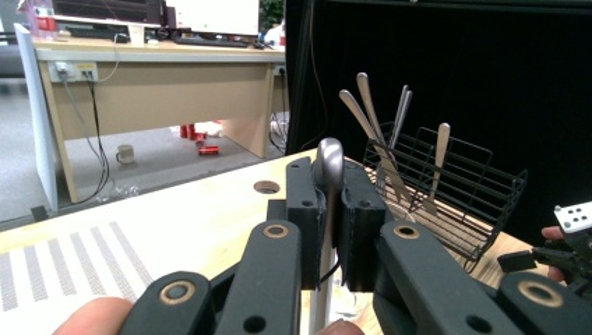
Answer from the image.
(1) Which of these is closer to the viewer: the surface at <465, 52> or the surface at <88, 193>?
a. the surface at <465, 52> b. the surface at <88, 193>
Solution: a
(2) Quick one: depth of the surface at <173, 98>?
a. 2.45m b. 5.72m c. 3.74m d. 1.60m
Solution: d
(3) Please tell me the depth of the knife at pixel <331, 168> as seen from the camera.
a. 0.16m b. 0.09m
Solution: b
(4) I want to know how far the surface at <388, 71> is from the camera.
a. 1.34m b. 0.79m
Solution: a
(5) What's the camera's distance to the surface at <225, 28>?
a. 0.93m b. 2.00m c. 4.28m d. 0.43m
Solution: b
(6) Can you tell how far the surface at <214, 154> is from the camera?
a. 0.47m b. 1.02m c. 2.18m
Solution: c
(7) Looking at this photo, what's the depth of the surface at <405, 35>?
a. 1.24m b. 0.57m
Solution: a
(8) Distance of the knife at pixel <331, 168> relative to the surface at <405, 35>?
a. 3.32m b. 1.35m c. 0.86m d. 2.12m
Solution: b
